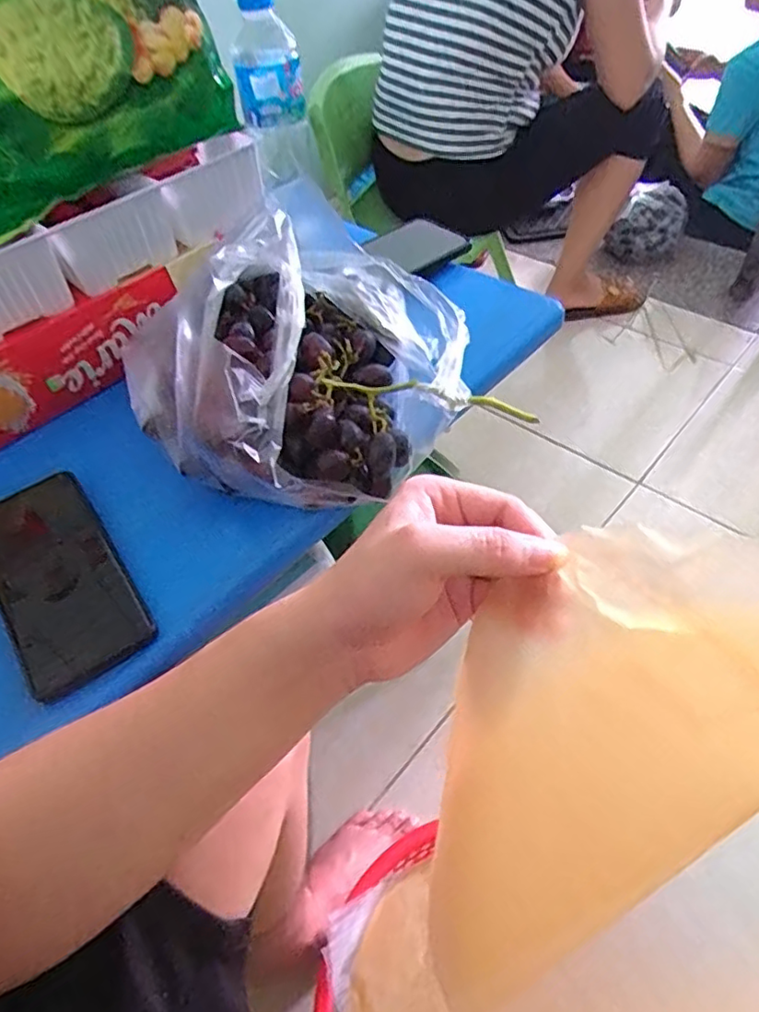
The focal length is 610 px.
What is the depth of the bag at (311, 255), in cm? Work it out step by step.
Edge pixels: (395, 265), (199, 480)
Physical size ≈ 21.4 cm
Apparent size = √((395 − 199)² + (480 − 265)²) = 291 px
Distance from the camera = focal length × physical size / apparent size = 610 × 21.4 / 291 = 44.9 cm
